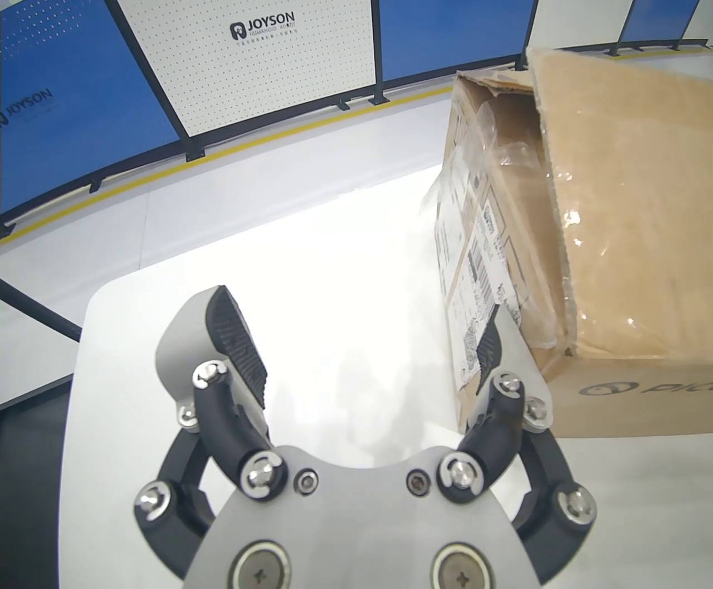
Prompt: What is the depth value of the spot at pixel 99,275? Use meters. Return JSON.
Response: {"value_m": 1.29}

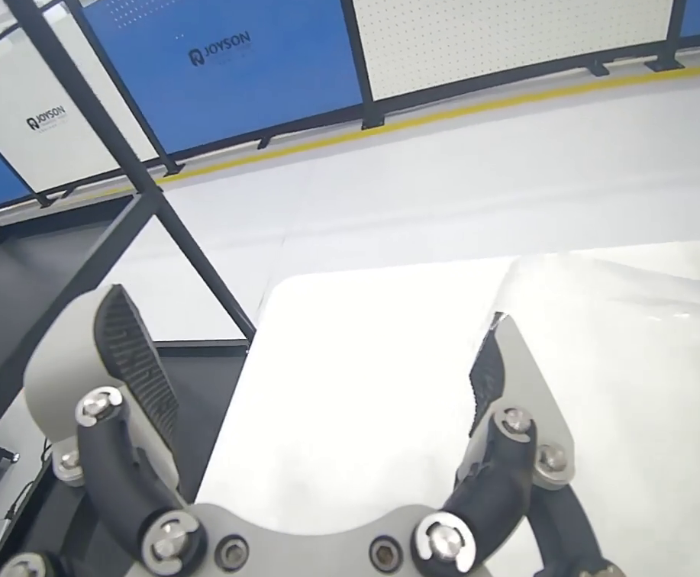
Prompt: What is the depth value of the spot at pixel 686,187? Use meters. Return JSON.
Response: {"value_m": 1.30}

